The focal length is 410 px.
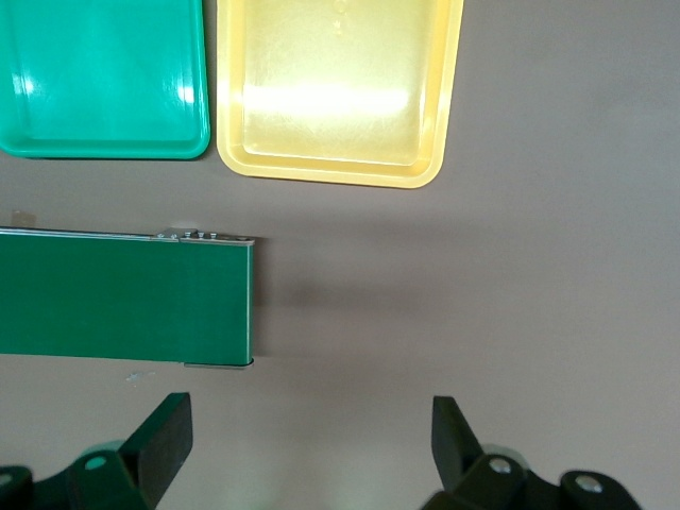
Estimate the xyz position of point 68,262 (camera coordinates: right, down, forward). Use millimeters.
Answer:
(-310, 7, 461)

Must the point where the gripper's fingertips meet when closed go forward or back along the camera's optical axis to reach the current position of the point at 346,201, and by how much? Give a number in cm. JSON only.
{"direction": "forward", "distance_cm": 35.6}

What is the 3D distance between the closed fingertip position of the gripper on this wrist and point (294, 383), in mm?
439

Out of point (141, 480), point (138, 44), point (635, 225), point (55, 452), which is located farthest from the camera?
point (55, 452)

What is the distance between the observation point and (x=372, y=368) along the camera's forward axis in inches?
22.77

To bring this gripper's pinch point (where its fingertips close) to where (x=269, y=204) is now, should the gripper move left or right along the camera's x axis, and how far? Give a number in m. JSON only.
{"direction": "left", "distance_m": 0.082}

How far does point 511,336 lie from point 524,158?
0.240m

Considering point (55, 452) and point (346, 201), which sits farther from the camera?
point (55, 452)

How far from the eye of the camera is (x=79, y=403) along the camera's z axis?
0.587m

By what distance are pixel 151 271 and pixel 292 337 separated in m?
0.202

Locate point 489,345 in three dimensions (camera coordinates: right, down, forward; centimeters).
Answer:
(20.4, 12.4, 57.2)

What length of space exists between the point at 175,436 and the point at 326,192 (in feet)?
1.337

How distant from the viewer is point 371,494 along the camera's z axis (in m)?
0.633

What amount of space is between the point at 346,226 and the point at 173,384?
333mm

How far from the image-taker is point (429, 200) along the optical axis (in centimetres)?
52.1

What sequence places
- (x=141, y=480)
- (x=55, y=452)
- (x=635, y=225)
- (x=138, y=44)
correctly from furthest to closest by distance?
(x=55, y=452)
(x=635, y=225)
(x=138, y=44)
(x=141, y=480)

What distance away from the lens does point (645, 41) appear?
0.479 metres

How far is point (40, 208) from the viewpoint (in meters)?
0.517

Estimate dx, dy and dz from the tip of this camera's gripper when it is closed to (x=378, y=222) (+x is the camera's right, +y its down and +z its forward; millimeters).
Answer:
(57, -103, 363)

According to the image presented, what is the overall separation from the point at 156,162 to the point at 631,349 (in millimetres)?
689

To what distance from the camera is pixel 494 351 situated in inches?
22.61

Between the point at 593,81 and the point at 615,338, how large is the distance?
346mm

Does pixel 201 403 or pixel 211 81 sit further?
pixel 201 403

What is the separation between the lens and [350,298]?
55.2 centimetres

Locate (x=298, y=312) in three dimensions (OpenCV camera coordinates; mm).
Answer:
(-60, 76, 556)

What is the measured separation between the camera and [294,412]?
59.4 centimetres
